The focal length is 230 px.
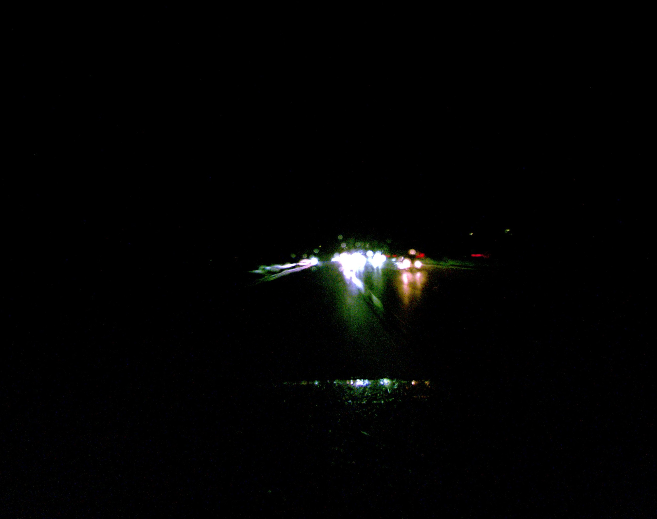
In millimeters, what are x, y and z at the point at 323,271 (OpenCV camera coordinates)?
(-765, 1106, 26571)

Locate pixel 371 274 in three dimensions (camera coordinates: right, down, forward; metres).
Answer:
(3.68, 1.10, 20.45)

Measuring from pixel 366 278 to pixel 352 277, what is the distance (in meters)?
1.18

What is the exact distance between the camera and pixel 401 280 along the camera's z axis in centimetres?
1513

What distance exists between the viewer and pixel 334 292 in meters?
10.9

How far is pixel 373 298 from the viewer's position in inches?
357

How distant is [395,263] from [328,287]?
49.7ft

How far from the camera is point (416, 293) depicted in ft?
32.8

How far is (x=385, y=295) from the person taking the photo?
31.6 ft

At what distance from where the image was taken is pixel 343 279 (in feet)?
53.8

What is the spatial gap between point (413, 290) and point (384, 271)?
44.3ft

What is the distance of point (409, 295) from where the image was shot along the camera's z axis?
9.59m

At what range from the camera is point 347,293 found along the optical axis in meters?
10.3

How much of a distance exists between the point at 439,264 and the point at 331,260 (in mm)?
49922

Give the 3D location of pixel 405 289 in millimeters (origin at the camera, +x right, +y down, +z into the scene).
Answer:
(3669, 1302, 11200)

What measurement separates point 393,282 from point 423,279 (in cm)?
268

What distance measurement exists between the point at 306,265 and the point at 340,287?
17.3 m

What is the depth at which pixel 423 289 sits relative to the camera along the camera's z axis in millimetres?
10867
